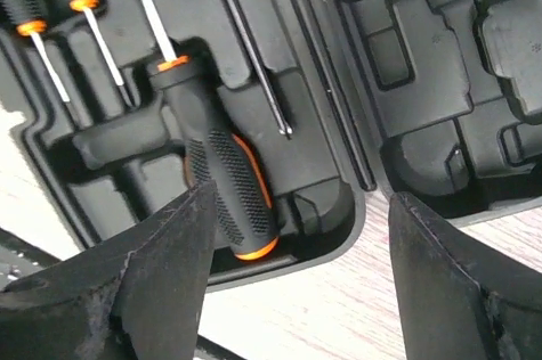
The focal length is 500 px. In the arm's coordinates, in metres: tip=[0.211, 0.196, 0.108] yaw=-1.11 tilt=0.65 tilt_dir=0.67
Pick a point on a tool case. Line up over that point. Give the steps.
Tool case: at (494, 10)
Where the gripper would land: (327, 145)
Error right in the picture ≈ 0.065 m
Error up in the picture ≈ 0.056 m
Picture right, in the arm's axes = (cos(yaw), sin(yaw)) = (cos(-1.11), sin(-1.11)) = (0.445, -0.896)
Picture up, in the arm's axes = (-sin(yaw), cos(yaw)) = (0.896, 0.445)
Move = error right · picture right + error up · picture up = 0.065 · (0.445, -0.896) + 0.056 · (0.896, 0.445) = (0.079, -0.033) m
Goal = tip + move = (0.211, 0.196) + (0.079, -0.033) = (0.290, 0.163) m
Distance to move = √(0.079² + (-0.033)²) = 0.086 m
Already lined up (within 0.02 m)? 0.086 ≥ 0.02, so no
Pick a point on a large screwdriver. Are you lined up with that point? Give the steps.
Large screwdriver: at (221, 163)
Where the gripper would land: (327, 145)
Error right in the picture ≈ -0.047 m
Error up in the picture ≈ -0.011 m
Picture right, in the arm's axes = (cos(yaw), sin(yaw)) = (cos(-1.11), sin(-1.11)) = (0.445, -0.896)
Picture up, in the arm's axes = (-sin(yaw), cos(yaw)) = (0.896, 0.445)
Move = error right · picture right + error up · picture up = -0.047 · (0.445, -0.896) + (-0.011) · (0.896, 0.445) = (-0.031, 0.037) m
Goal = tip + move = (0.211, 0.196) + (-0.031, 0.037) = (0.180, 0.233) m
Distance to move = √((-0.031)² + 0.037²) = 0.048 m
Lined up (within 0.02 m)? 0.048 ≥ 0.02, so no
